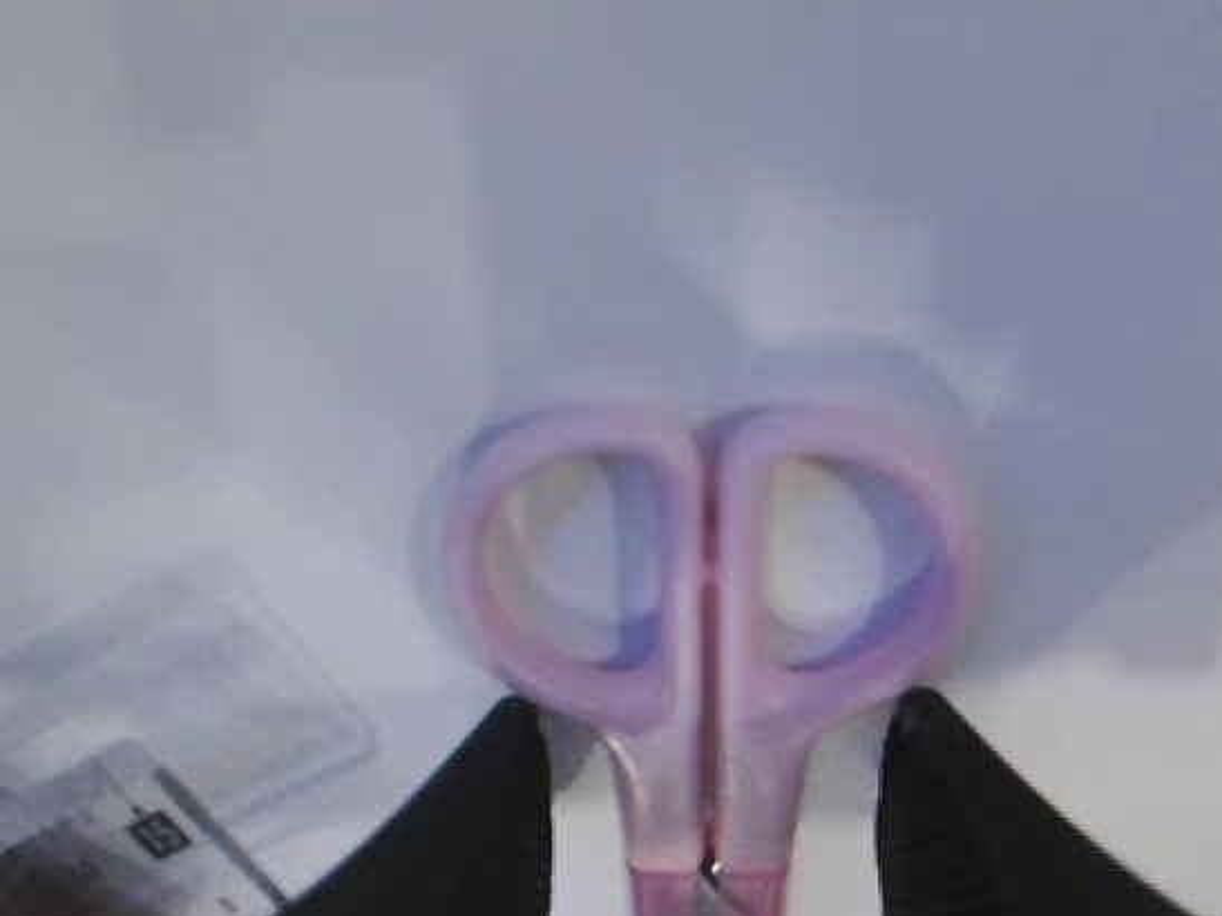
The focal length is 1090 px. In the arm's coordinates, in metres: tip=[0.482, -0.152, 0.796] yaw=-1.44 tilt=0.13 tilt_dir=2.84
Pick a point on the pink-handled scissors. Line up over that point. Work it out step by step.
Pink-handled scissors: pixel (711, 724)
Going straight down, the gripper lands at: (708, 723)
Offset right in the picture ≈ 0.000 m
Offset up in the picture ≈ 0.001 m
Picture right, in the arm's axes = (cos(yaw), sin(yaw)) = (cos(-1.44), sin(-1.44)) = (0.130, -0.991)
Picture up, in the arm's axes = (-sin(yaw), cos(yaw)) = (0.991, 0.130)
Move = offset right × picture right + offset up × picture up = 0.000 × (0.130, -0.991) + 0.001 × (0.991, 0.130) = (0.001, 0.000) m
Goal = tip + move = (0.482, -0.152) + (0.001, 0.000) = (0.483, -0.152) m
Distance to move = √(0.001² + 0.000²) = 0.001 m
Lined up before the move (within 0.02 m)? 0.001 < 0.02, so yes
